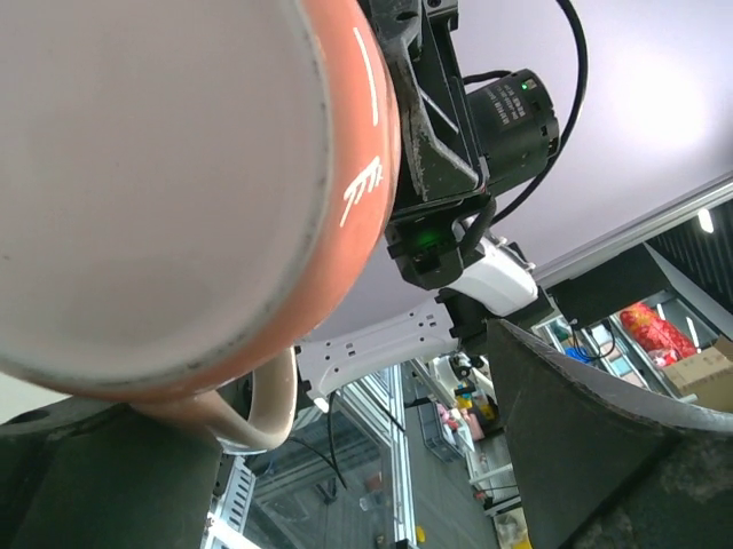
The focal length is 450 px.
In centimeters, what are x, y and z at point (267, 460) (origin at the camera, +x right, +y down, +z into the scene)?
(-14.8, 26.8, 64.2)

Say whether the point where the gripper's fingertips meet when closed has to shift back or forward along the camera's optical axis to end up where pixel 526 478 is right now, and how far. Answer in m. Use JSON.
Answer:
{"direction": "back", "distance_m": 0.037}

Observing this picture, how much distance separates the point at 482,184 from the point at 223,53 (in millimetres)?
142

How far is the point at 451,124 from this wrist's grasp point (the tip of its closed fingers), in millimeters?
86

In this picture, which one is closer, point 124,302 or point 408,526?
point 124,302

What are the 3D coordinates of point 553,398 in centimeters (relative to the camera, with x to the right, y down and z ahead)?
(4.0, 2.7, 9.6)

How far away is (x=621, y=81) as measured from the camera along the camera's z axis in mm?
682

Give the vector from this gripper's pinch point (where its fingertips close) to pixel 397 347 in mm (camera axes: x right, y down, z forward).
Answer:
(36, 68, 388)

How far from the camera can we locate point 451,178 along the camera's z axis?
0.524 ft

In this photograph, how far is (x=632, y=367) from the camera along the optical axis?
12.470 ft

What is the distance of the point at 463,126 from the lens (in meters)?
0.185

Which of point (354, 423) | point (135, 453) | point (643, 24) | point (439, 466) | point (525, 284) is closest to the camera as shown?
point (135, 453)

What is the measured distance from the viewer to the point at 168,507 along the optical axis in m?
0.095

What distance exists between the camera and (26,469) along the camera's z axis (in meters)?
0.057

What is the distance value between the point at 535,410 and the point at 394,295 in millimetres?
778

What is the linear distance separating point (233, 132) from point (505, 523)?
4655 millimetres

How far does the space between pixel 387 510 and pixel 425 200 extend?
0.853m

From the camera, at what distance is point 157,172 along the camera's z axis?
0.056 m

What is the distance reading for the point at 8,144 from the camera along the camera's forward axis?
56 millimetres

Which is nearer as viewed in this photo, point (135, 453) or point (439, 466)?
point (135, 453)

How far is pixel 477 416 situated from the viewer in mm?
4695

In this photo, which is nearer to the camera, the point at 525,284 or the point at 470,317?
the point at 525,284

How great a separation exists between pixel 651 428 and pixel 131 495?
87 mm

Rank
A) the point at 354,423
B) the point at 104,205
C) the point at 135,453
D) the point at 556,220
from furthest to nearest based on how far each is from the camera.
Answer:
the point at 354,423
the point at 556,220
the point at 135,453
the point at 104,205

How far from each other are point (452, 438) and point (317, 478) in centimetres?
295.7

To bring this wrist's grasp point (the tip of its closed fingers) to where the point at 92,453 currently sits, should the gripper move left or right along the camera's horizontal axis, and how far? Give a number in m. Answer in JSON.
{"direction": "left", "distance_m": 0.042}

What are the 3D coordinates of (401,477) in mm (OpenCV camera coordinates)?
(69, 445, 976)
